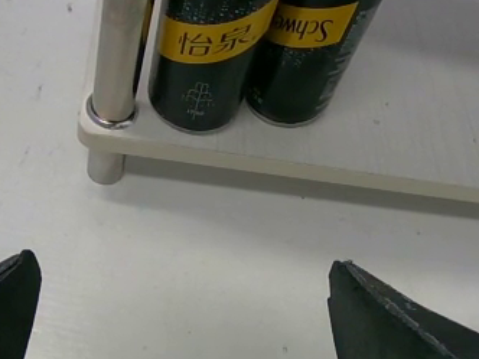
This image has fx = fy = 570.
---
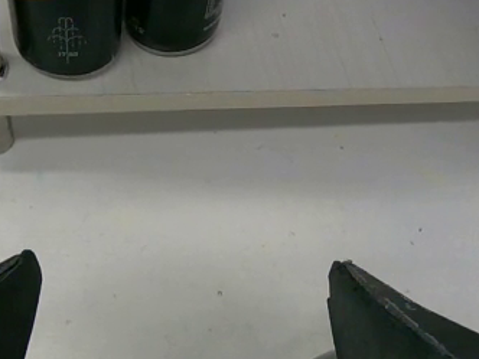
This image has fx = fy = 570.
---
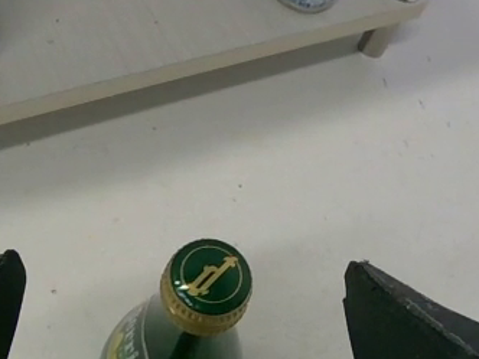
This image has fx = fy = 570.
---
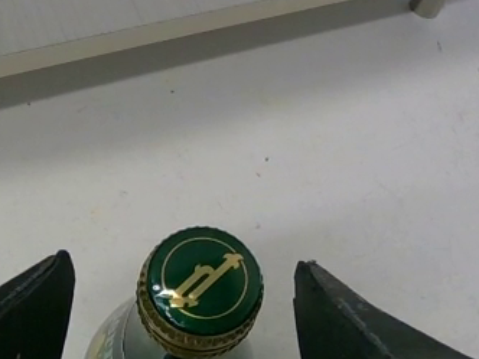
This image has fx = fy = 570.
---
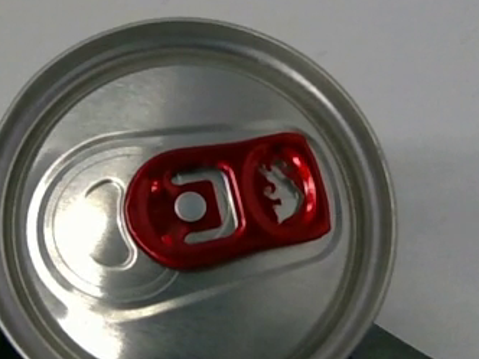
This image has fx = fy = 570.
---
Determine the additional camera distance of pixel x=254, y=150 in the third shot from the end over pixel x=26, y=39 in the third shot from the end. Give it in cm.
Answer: by 7.4 centimetres
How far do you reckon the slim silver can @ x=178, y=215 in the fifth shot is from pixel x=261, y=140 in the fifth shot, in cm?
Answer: I'd say 1.5 centimetres.
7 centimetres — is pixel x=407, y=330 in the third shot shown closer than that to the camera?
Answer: Nope
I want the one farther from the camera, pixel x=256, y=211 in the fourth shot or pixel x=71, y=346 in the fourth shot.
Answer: Pixel x=256, y=211 in the fourth shot lies farther out.
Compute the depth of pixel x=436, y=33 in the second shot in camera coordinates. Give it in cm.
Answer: Approximately 39.4 centimetres.
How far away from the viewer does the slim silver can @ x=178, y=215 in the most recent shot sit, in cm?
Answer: Roughly 7.2 centimetres from the viewpoint.
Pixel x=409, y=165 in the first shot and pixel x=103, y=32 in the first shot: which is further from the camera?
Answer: Pixel x=409, y=165 in the first shot is further.
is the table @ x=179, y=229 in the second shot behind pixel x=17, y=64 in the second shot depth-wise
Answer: Yep
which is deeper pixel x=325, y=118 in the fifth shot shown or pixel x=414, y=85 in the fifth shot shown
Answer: Pixel x=414, y=85 in the fifth shot shown.
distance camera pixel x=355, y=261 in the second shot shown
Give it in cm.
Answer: The camera is 36.4 centimetres from pixel x=355, y=261 in the second shot shown.
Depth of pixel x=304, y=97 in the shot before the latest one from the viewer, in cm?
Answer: Somewhere near 39.5 centimetres.
